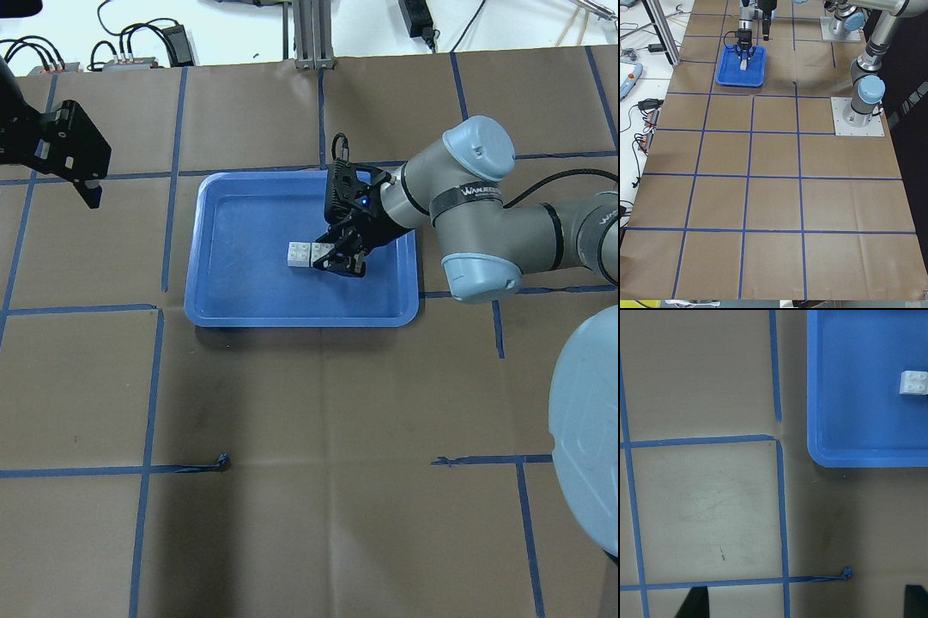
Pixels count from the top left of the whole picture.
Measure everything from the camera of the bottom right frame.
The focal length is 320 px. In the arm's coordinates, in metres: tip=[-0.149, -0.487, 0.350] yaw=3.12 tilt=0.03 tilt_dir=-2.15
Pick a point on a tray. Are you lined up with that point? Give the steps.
Tray: at (891, 456)
Where the gripper would land: (789, 489)
Error right in the image ≈ 0.156 m
Error up in the image ≈ 0.051 m
Image right, in the arm's axes = (cos(yaw), sin(yaw)) = (cos(3.12), sin(3.12)) = (-1.000, 0.022)
Image up, in the arm's axes = (-sin(yaw), cos(yaw)) = (-0.022, -1.000)
Move = error right × image right + error up × image up = 0.156 × (-1.000, 0.022) + 0.051 × (-0.022, -1.000) = (-0.157, -0.048) m
New position = tip + move = (-0.149, -0.487) + (-0.157, -0.048) = (-0.306, -0.535) m
Distance to move = √((-0.157)² + (-0.048)²) = 0.164 m
Lined up (within 0.02 m)? 0.164 ≥ 0.02, so no
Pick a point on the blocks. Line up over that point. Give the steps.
Blocks: at (920, 382)
Where the gripper would land: (789, 489)
Error right in the image ≈ 0.197 m
Error up in the image ≈ 0.159 m
Image right, in the arm's axes = (cos(yaw), sin(yaw)) = (cos(3.12), sin(3.12)) = (-1.000, 0.022)
Image up, in the arm's axes = (-sin(yaw), cos(yaw)) = (-0.022, -1.000)
Move = error right × image right + error up × image up = 0.197 × (-1.000, 0.022) + 0.159 × (-0.022, -1.000) = (-0.200, -0.155) m
New position = tip + move = (-0.149, -0.487) + (-0.200, -0.155) = (-0.349, -0.642) m
Distance to move = √((-0.200)² + (-0.155)²) = 0.253 m
Lined up to begin with (within 0.02 m)? 0.253 ≥ 0.02, so no
